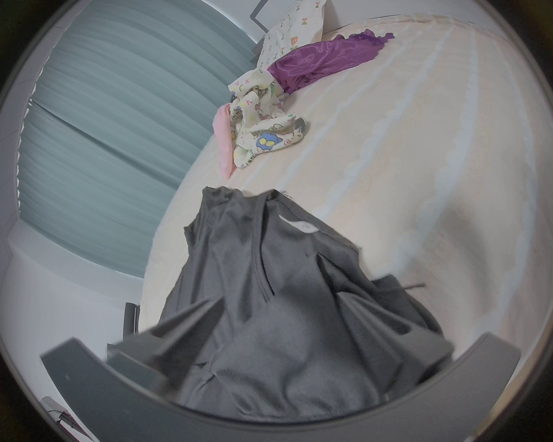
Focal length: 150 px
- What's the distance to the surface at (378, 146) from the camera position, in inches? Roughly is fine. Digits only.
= 5
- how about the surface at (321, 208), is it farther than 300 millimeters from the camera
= no
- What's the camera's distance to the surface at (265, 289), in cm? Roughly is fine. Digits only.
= 14
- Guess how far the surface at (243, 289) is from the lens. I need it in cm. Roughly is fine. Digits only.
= 16
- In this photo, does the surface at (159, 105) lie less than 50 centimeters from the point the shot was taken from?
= no
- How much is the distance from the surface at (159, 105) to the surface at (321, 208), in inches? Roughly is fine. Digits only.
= 63
